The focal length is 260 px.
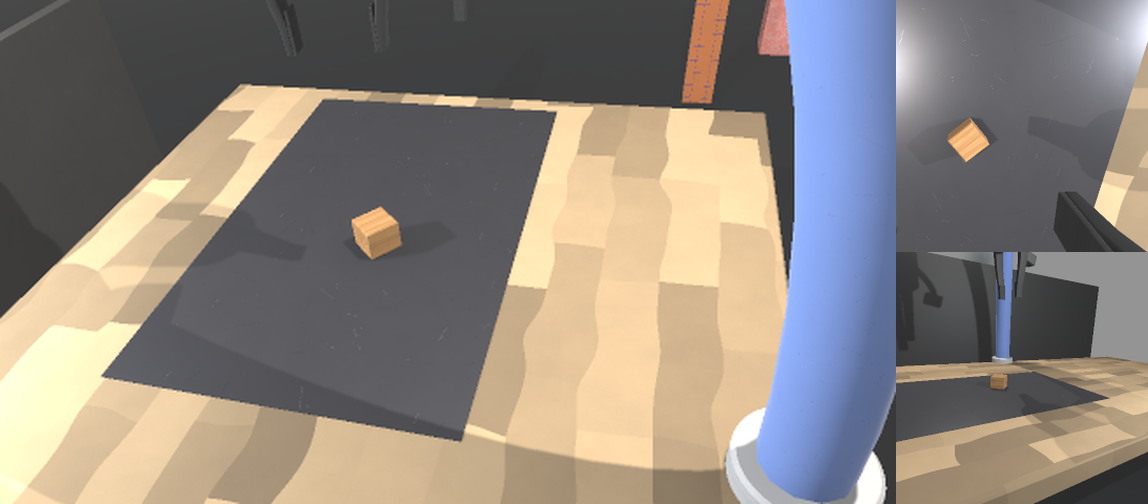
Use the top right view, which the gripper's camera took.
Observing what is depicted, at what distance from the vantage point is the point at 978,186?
324 mm

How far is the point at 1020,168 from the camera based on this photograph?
13.10 inches

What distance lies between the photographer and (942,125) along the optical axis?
29.5 centimetres

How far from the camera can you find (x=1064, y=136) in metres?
0.337

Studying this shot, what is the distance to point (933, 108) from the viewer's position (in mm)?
287

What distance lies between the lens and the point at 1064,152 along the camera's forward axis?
342mm

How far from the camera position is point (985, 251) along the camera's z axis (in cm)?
34.9

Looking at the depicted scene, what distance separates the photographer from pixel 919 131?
0.947ft
